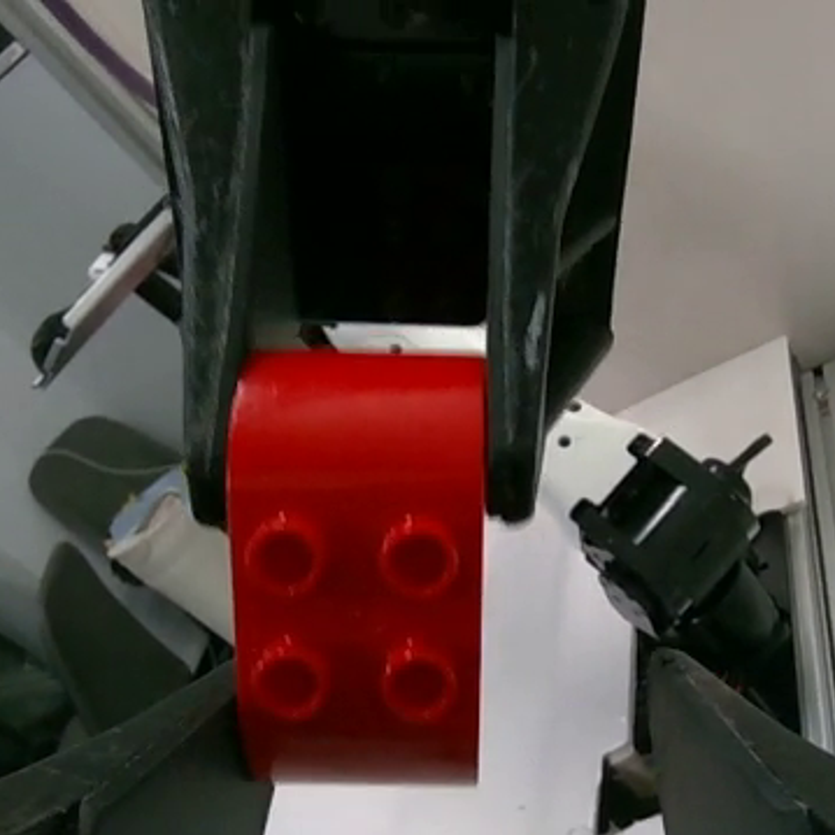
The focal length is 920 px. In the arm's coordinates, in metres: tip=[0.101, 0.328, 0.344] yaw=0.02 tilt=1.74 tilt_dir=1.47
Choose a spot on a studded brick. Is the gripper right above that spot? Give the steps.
Studded brick: pixel (359, 571)
Spot straight below the gripper: (463, 668)
Offset right in the picture ≈ 0.013 m, after correcting for the viewing angle (in raw pixels, the point is left of the landing spot)
Offset up in the picture ≈ -0.020 m, after correcting for the viewing angle (in raw pixels, the point is above the landing spot)
Picture right, in the arm's axes = (cos(yaw), sin(yaw)) = (cos(0.02), sin(0.02)) = (1.000, 0.020)
Picture up, in the arm's axes = (-sin(yaw), cos(yaw)) = (-0.020, 1.000)
Move = offset right × picture right + offset up × picture up = 0.013 × (1.000, 0.020) + (-0.020) × (-0.020, 1.000) = (0.013, -0.020) m
Goal = tip + move = (0.101, 0.328) + (0.013, -0.020) = (0.114, 0.308) m
Length of the move = √(0.013² + (-0.020)²) = 0.024 m
Lined up (within 0.02 m)? 0.024 ≥ 0.02, so no
